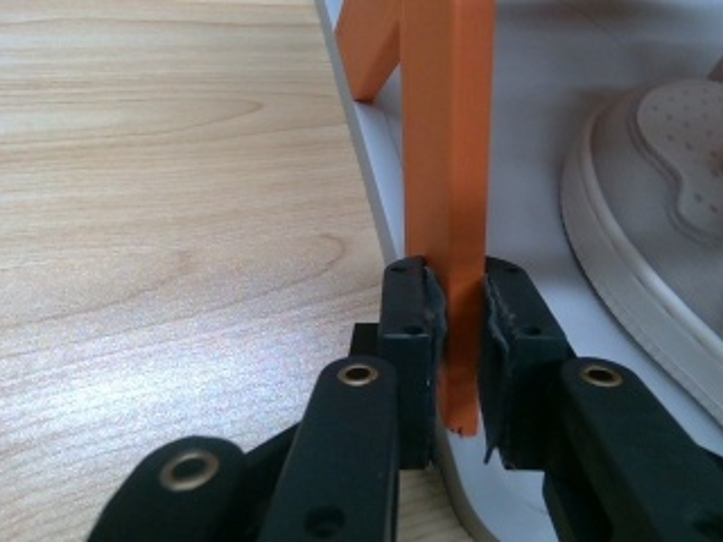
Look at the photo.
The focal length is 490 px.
sensor-to-spot at pixel (x=159, y=506) distance: 5.2 cm
estimated 3D distance, the spot at pixel (x=507, y=416) to the spot at pixel (x=19, y=333): 11.5 cm
the spot at pixel (x=279, y=179) range from camera: 15.4 cm
the spot at pixel (x=288, y=224) camera distance: 14.5 cm
the spot at pixel (x=692, y=362) z-depth: 9.9 cm
